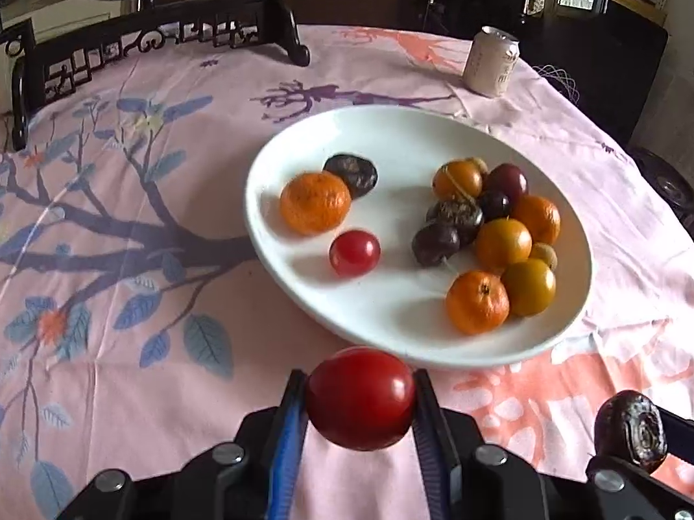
Input: Which side is the dark carved stand located at (49, 69) on compared to the white plate located at (391, 309) in the image, right or left?
Output: left
Input: When the red tomato located at (358, 391) is moved to the dark carved stand located at (49, 69), does it go right or left in the photo?
Output: left
Input: Along the horizontal axis of the image, is the dark wrinkled fruit located at (629, 429) left or right of the dark carved stand located at (49, 69)?
Output: right
Input: Look at the dark carved stand located at (49, 69). Is the red tomato located at (358, 391) farther from the camera than that, or closer?
Output: closer
Input: Seen from the camera, does the red tomato located at (358, 391) have to move closer or farther to get over to the white plate located at (391, 309)?
Output: farther
